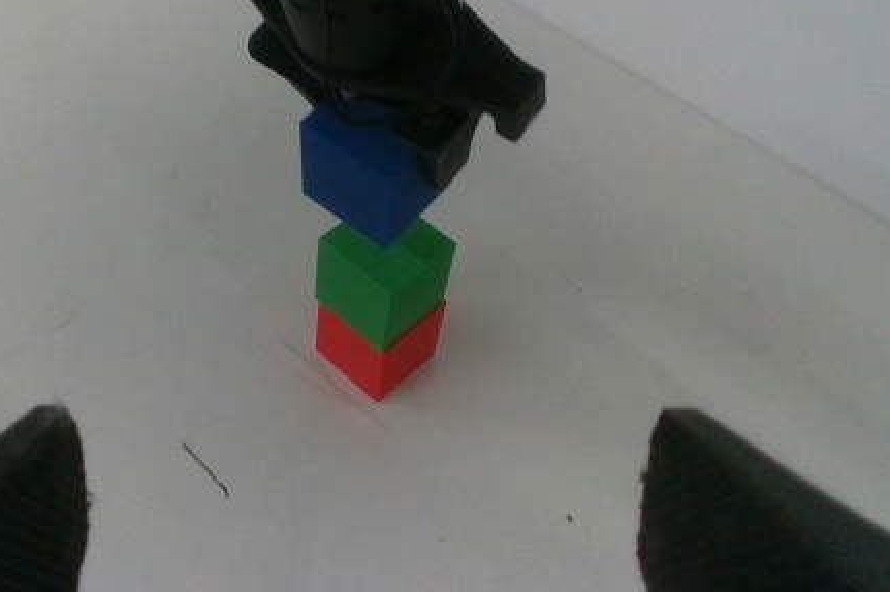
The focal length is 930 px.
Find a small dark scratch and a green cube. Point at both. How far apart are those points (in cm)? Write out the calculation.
Small dark scratch: pixel (182, 444), depth ≈ 50.6 cm
Green cube: pixel (380, 283), depth ≈ 45.8 cm
Difference across the image ≈ 13.8 cm
Depth difference = 50.6 − 45.8 = 4.8 cm
Straight-line distance = √(difference across the image² + depth difference²) = √(13.8² + 4.8²) = 14.6 cm
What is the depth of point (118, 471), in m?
0.49
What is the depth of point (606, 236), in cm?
61.9
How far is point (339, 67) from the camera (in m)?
0.33
